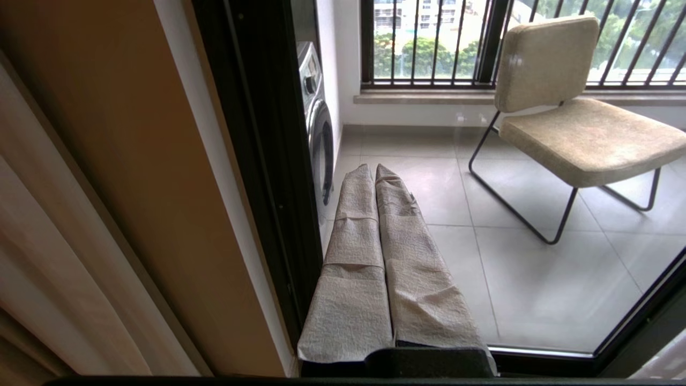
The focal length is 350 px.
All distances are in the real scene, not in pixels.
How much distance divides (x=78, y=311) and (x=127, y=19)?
519 millimetres

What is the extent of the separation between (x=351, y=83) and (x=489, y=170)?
0.942 meters

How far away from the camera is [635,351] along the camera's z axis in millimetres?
949

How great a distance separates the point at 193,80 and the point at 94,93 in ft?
0.481

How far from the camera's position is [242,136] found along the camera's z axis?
616mm

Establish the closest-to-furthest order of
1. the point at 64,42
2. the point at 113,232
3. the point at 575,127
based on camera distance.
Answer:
1. the point at 64,42
2. the point at 113,232
3. the point at 575,127

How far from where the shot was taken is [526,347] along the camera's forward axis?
1.225m

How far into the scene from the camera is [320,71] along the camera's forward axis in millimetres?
1321

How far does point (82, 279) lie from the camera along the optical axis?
1.947 feet

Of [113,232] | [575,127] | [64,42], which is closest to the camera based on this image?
[64,42]

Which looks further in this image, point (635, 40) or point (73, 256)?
point (635, 40)

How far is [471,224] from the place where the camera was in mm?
1668

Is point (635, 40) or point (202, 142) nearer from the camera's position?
point (202, 142)

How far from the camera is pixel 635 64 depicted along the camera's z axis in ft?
6.247

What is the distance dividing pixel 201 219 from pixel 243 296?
23.6 centimetres

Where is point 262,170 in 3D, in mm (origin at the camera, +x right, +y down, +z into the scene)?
(-168, -68, 703)

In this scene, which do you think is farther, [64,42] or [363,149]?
[363,149]

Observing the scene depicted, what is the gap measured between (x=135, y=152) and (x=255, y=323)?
0.498 metres

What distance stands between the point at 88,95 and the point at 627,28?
7.868 feet

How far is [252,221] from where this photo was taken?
737 millimetres

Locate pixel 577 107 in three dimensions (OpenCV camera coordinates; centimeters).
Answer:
(114.1, -47.7, 169.0)

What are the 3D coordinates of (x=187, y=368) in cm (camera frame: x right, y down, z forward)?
(-39.3, 40.7, 85.9)

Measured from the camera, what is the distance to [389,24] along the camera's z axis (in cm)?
193.6
